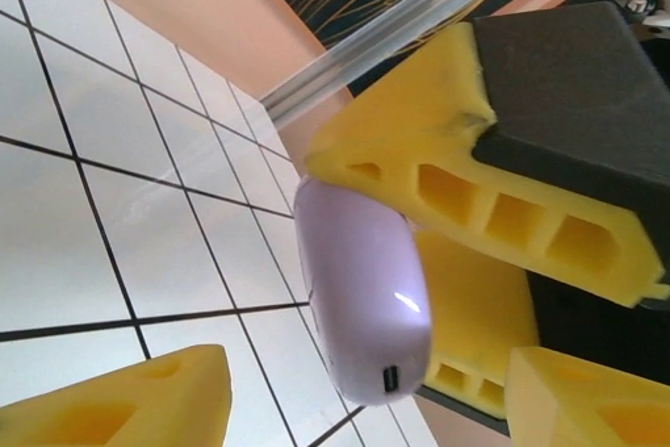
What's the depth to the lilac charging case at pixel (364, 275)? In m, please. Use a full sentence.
In camera coordinates, the lilac charging case at pixel (364, 275) has a depth of 0.089 m.
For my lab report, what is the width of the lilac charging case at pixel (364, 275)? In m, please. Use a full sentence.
Width-wise, the lilac charging case at pixel (364, 275) comes in at 0.020 m.
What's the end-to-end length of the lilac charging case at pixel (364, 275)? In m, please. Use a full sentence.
Measured end to end, the lilac charging case at pixel (364, 275) is approximately 0.040 m.
